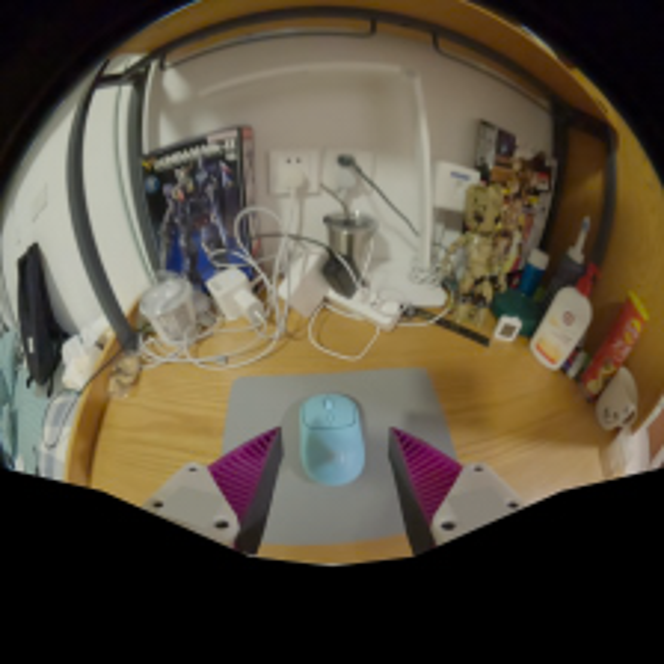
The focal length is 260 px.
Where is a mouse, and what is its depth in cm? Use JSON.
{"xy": [330, 428], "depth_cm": 25.2}
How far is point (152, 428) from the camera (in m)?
0.261
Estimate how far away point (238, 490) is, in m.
0.093
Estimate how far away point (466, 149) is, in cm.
35.3
